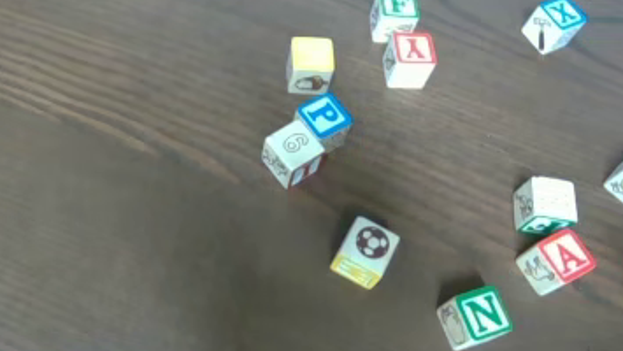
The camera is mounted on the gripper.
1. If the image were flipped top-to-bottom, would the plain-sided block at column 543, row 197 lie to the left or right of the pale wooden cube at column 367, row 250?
right
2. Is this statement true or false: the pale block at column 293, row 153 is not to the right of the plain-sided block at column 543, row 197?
true
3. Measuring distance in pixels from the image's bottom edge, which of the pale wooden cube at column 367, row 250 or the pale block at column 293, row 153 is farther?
the pale block
